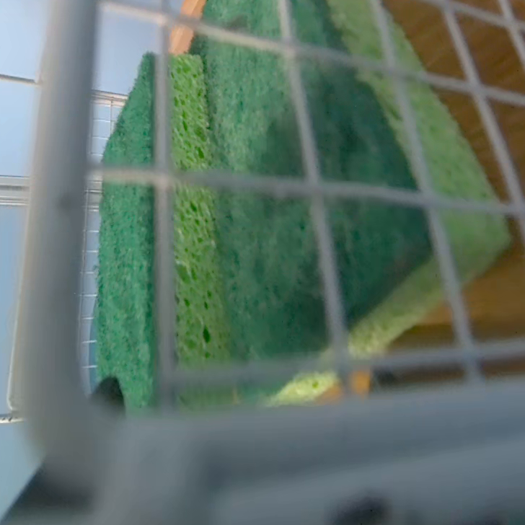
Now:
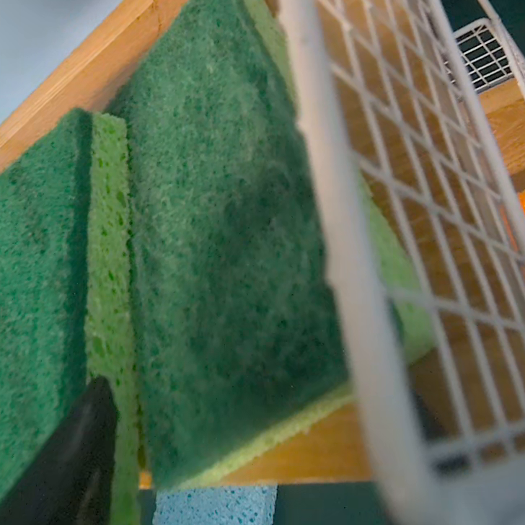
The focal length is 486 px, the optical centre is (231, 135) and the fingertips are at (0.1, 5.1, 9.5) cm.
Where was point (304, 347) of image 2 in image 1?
[337, 262]
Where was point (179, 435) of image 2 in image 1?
[252, 355]
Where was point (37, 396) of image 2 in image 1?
[137, 319]
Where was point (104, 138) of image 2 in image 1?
[179, 77]
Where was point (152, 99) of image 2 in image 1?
[216, 28]
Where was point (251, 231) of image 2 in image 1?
[291, 144]
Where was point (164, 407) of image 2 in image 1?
[241, 328]
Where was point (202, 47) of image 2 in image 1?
out of view
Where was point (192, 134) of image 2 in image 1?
[243, 54]
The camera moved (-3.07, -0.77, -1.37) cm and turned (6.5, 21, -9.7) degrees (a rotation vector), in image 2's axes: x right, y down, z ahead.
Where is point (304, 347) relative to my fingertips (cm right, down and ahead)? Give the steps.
Match in image 1: (337, 262)
Lens distortion: small
With the camera's turn undone = (337, 262) rotated by (-6.5, -21, 9.7) degrees = (129, 324)
Parallax in x = 129 - 304 = -175 px
Pixels from centre = 129 - 231 = -102 px
Depth = (focal length × move right - pixels from centre × move ahead) / parallax = (486 × (-3.07) - (-102) × (-1.37)) / (-175) = (-1492.02 - 139.74) / (-175) = -1631.76 / (-175) = 9.3 cm
Right of the camera ≈ 1.4 cm
Down from the camera ≈ 3.8 cm
Offset = (right, down, depth) - fingertips = (1.4, 3.8, 9.3) - (0.1, 5.1, 9.5) = (1.3, -1.3, -0.2) cm
Between the fingers? maybe
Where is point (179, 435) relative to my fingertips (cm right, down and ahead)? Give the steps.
Match in image 1: (252, 355)
Lens distortion: small
With the camera's turn undone = (252, 355) rotated by (-6.5, -21, 9.7) degrees = (15, 429)
Parallax in x = 15 - 179 = -164 px
Pixels from centre = 15 - 231 = -216 px
Depth = (focal length × move right - pixels from centre × move ahead) / parallax = (486 × (-3.07) - (-216) × (-1.37)) / (-164) = (-1492.02 - 295.92) / (-164) = -1787.94 / (-164) = 10.9 cm
Right of the camera ≈ -1.2 cm
Down from the camera ≈ 6.3 cm
Offset = (right, down, depth) - fingertips = (-1.2, 6.3, 10.9) - (0.1, 5.1, 9.5) = (-1.3, 1.2, 1.4) cm
Between the fingers? maybe
